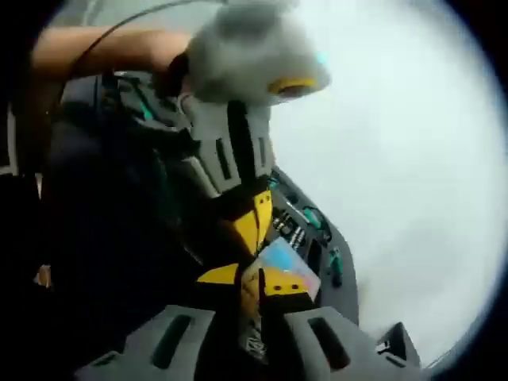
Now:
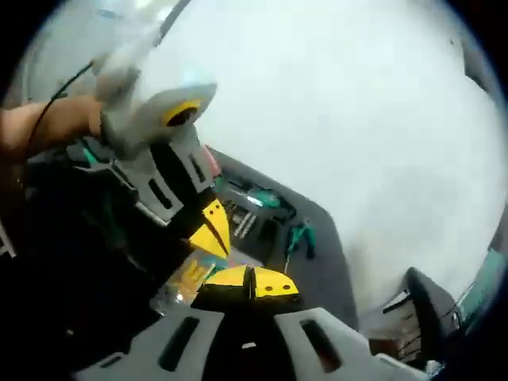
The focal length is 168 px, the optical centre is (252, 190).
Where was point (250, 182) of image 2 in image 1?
[296, 195]
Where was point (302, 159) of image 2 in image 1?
[342, 188]
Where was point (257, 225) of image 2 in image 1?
[307, 242]
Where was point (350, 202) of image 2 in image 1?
[371, 243]
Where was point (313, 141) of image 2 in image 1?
[358, 174]
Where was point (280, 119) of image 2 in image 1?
[334, 143]
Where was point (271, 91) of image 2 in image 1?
[334, 113]
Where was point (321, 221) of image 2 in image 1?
[345, 252]
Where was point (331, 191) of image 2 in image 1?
[358, 227]
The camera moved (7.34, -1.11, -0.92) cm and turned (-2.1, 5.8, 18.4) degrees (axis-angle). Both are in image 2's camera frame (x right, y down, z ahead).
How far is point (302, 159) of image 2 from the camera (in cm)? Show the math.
Match in image 1: (342, 188)
Lens distortion: too large to triangulate
Depth by eye ≈ 62.1 cm
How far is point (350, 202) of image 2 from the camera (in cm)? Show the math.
Match in image 1: (371, 243)
Lens distortion: too large to triangulate
Depth by eye ≈ 60.5 cm
